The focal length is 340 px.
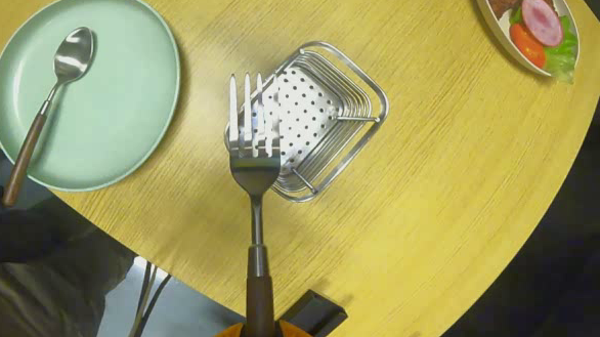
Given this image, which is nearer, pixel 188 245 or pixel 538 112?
pixel 188 245

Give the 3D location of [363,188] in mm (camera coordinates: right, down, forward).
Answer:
(63, 22, 323)

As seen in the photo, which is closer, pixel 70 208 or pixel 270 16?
pixel 270 16

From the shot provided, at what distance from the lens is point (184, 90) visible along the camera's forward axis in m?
0.285

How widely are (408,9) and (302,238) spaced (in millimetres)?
290

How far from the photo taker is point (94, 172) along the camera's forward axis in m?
0.269

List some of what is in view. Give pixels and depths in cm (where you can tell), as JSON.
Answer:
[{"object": "pale green plate", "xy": [112, 111], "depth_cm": 27.1}, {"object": "spoon", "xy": [50, 101], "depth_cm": 24.3}, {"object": "wire cutlery holder", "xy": [316, 117]}, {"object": "fork", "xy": [253, 154]}, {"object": "wooden table", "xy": [421, 224], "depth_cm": 33.9}]

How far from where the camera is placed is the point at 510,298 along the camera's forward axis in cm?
38.7

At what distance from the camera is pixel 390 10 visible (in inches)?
11.70

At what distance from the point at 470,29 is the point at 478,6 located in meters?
0.043

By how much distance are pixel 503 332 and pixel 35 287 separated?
70.8 centimetres

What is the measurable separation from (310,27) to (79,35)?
0.220 m

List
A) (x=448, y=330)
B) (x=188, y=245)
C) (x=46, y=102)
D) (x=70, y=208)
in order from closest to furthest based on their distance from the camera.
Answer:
(x=46, y=102)
(x=188, y=245)
(x=448, y=330)
(x=70, y=208)

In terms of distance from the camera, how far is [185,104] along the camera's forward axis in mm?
288

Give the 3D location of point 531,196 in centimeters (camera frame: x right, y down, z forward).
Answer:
(30.2, 3.2, 35.9)

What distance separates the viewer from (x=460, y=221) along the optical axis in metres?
0.345

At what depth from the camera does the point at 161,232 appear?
30.3 centimetres

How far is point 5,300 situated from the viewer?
10.33 inches
